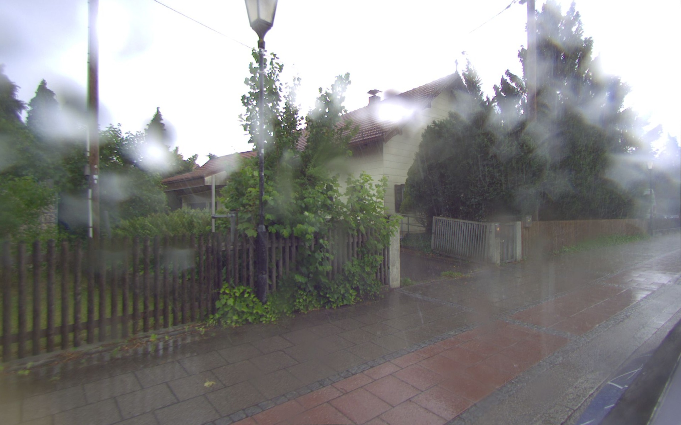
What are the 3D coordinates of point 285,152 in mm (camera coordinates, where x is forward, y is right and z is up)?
(6034, -861, 924)

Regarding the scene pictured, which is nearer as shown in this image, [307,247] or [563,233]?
[307,247]

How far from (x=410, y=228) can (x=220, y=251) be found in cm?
1094

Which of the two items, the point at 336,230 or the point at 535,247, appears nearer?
the point at 336,230

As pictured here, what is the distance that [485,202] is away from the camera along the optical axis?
9871 mm

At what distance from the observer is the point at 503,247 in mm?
9134

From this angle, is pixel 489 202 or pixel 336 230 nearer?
pixel 336 230

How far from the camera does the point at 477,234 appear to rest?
32.6ft

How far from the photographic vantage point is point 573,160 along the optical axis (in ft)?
47.0

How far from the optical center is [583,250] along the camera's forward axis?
39.8 feet

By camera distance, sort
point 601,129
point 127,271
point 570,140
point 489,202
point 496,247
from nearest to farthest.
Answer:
point 127,271 < point 496,247 < point 489,202 < point 570,140 < point 601,129

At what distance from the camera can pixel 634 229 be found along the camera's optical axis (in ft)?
56.2

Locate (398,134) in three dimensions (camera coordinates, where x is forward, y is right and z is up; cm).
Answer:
(1415, 253, 285)

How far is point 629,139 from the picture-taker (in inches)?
602

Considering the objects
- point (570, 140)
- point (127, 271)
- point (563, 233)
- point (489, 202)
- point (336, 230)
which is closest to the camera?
point (336, 230)

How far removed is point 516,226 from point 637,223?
41.8 ft

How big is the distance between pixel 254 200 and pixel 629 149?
1655 centimetres

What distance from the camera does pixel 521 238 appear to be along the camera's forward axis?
970 cm

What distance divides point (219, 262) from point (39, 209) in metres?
3.58

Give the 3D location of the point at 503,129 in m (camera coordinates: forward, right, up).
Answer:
(9.43, 4.49, 2.03)

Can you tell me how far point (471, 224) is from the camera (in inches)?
368

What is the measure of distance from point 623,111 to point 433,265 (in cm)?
1343

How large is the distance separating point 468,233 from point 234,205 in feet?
27.4
